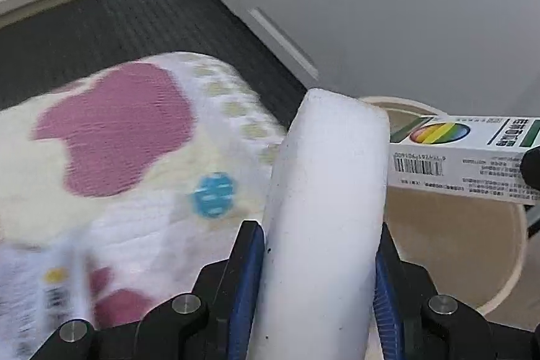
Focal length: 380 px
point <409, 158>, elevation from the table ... 79 millimeters.
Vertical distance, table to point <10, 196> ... 0 millimeters.
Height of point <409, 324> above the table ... 147 millimeters.
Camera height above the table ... 225 millimeters.
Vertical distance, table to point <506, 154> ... 117 millimeters.
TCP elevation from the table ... 103 millimeters.
